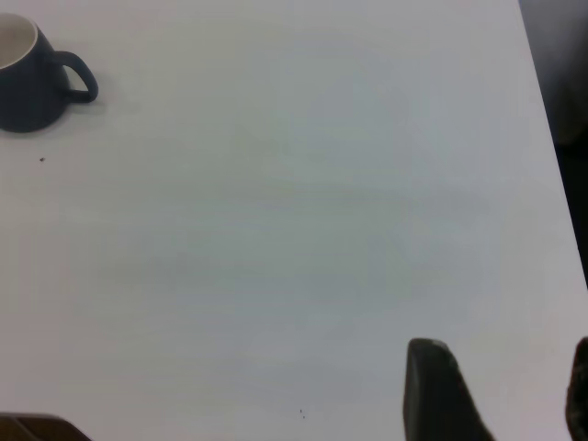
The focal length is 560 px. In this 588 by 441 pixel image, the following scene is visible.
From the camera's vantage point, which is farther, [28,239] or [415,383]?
[28,239]

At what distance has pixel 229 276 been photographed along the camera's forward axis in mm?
512

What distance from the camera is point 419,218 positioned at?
0.545 m

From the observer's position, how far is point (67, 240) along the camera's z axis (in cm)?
52.6

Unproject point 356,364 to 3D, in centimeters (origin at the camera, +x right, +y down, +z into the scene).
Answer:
(5.7, 11.8, 47.5)

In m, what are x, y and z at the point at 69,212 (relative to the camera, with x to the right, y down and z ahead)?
(-0.211, -0.012, 0.540)

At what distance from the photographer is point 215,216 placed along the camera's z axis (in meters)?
0.542

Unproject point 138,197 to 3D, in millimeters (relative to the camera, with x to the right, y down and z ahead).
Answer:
(-148, -28, 550)

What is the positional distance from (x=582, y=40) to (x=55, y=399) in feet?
3.029

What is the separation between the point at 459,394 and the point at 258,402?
0.380 meters

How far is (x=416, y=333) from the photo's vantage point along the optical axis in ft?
1.606

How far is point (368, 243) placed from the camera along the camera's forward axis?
53.1 centimetres

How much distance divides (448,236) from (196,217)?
0.243 meters

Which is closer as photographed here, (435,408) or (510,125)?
(435,408)

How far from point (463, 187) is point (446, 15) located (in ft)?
0.814

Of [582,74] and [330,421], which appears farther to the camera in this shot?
[582,74]

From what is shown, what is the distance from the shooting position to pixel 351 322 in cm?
49.3

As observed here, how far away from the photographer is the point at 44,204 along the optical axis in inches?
21.43

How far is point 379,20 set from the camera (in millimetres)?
675

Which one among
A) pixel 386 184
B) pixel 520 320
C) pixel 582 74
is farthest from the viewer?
pixel 582 74

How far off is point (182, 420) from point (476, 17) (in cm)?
56.1

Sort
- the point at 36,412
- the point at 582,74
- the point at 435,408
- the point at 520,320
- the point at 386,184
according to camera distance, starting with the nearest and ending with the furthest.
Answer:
1. the point at 435,408
2. the point at 36,412
3. the point at 520,320
4. the point at 386,184
5. the point at 582,74

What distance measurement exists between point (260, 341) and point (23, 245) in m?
0.239
